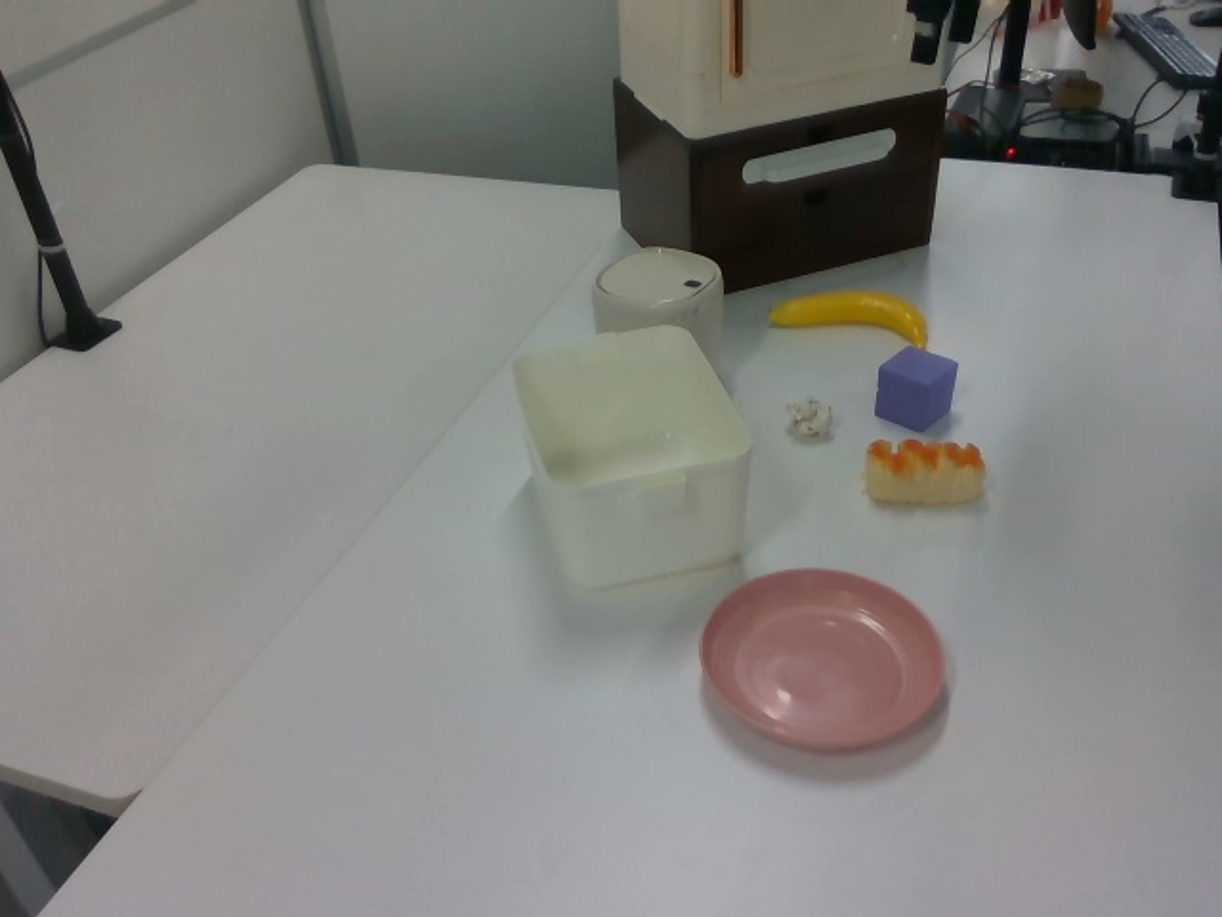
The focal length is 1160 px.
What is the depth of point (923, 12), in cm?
99.1
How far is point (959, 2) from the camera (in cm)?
108.4
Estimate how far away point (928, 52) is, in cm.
102.5
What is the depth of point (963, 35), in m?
1.10
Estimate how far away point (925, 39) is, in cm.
101.8
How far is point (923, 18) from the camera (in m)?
1.00
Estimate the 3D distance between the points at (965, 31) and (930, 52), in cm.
9.3
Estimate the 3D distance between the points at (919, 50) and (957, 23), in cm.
9.8
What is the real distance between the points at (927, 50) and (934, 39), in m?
0.01
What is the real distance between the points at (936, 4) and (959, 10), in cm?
12.1
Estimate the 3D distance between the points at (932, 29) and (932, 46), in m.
0.02
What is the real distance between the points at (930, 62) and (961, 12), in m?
0.10
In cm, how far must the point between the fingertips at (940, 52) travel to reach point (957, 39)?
4.4
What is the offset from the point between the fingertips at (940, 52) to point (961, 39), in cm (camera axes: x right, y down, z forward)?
2.7, -2.2, 2.7
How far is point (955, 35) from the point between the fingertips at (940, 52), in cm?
4.5
